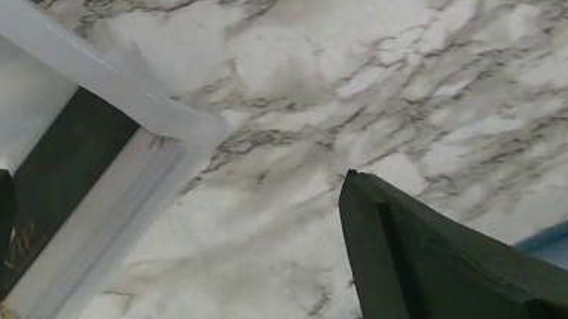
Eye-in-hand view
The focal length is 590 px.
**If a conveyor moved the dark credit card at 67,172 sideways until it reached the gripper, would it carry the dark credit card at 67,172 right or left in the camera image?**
Right.

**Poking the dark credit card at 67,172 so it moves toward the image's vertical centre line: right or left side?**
Left.

